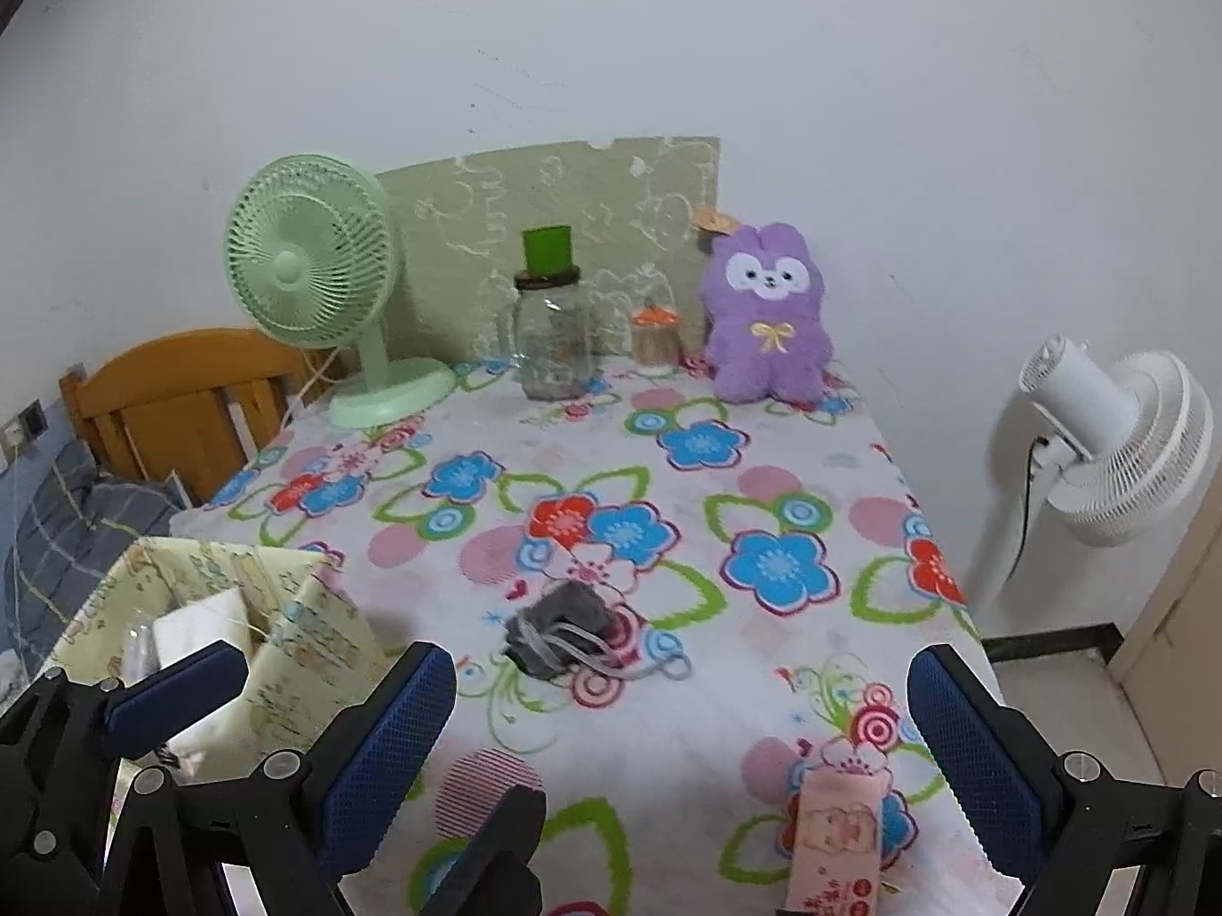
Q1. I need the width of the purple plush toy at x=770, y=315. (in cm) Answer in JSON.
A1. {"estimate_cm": 12.2}

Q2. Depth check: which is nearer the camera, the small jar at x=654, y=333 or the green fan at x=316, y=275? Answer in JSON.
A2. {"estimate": "green fan"}

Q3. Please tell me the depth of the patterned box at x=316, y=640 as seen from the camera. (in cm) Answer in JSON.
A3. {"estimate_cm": 21.0}

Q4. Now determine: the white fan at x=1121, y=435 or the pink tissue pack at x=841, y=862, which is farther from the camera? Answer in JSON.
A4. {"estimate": "white fan"}

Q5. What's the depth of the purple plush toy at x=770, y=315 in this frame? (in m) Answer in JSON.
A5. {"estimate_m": 0.543}

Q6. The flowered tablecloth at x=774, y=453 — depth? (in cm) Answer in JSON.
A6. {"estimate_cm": 48.5}

